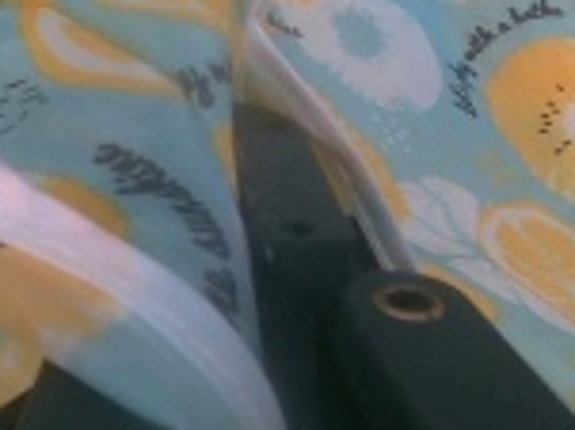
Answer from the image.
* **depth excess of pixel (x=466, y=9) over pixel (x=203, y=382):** 6 inches
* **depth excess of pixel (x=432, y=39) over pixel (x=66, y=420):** 6 inches
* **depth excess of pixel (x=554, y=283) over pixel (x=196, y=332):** 5 inches
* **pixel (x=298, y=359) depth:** 3 inches
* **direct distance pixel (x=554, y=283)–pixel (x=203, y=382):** 6 inches
